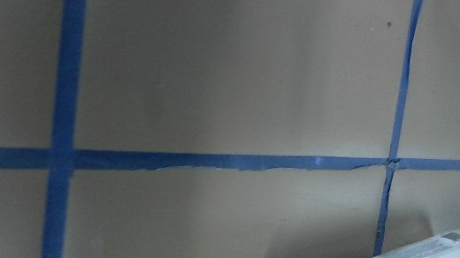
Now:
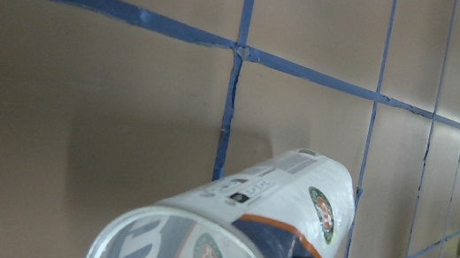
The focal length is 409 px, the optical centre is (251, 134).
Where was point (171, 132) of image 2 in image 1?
[338, 240]
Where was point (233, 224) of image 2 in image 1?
moved
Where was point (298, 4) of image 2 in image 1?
[443, 109]
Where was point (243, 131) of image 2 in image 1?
[396, 227]
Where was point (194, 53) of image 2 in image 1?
[354, 176]
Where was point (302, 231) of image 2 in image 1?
moved
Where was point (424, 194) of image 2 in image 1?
out of view
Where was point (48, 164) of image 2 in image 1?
out of view
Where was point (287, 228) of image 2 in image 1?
moved
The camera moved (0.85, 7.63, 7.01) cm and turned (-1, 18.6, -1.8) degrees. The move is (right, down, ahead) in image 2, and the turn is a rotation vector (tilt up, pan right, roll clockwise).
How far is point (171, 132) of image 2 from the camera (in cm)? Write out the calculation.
In image 1: (338, 240)
Lens distortion: small
Corrected for the turn = (338, 240) rotated by (1, -18.6, 1.8) degrees = (200, 231)
Disparity in y = 231 - 132 = 99 px
Pixels from centre = 231 - 134 = 97 px
Depth = (focal length * move down - pixels from centre * move ahead) / disparity = (409 * 7.63 - 97 * 7.01) / 99 = (3120.67 - 679.97) / 99 = 2440.7 / 99 = 24.7 cm
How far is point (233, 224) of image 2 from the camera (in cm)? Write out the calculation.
In image 1: it moved, so can't triangulate
Depth by eye ≈ 14.4 cm
